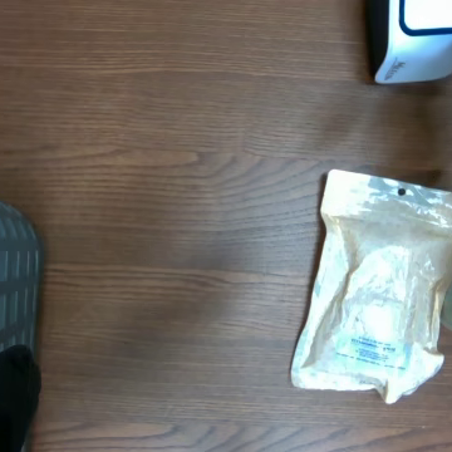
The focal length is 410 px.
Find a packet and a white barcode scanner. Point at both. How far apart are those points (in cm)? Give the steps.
Packet: pixel (399, 224), depth ~ 41.9 cm
White barcode scanner: pixel (422, 35), depth ~ 38.5 cm
Gap in the image plane ~ 17.9 cm
Depth gap = 41.9 - 38.5 = 3.4 cm
Total distance = sqrt(gap in the image plane**2 + depth gap**2) = sqrt(17.9**2 + 3.4**2) = 18.2 cm
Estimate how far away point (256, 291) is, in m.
0.430
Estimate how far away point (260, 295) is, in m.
0.430
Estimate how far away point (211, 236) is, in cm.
42.9
